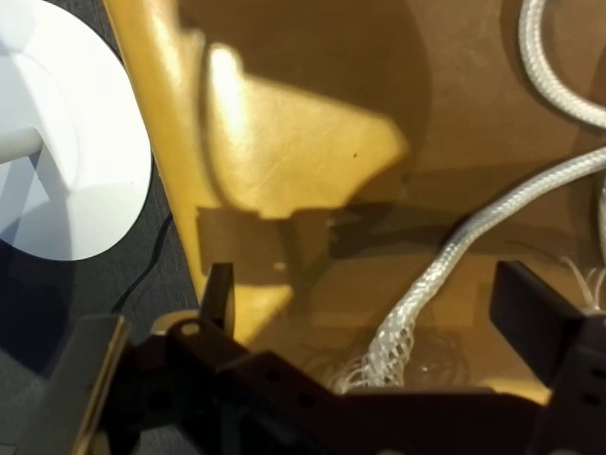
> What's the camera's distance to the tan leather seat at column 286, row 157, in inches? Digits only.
7.4
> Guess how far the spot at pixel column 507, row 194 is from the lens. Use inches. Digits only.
6.9
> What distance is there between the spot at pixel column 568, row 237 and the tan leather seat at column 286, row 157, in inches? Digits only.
4.1
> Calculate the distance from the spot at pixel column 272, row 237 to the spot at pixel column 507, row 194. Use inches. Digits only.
3.5
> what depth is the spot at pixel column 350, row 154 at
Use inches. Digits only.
7.2
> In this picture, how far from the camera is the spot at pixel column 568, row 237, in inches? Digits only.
6.9
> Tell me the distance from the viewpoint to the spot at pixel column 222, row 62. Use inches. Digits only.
7.1
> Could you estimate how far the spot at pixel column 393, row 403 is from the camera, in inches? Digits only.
3.7
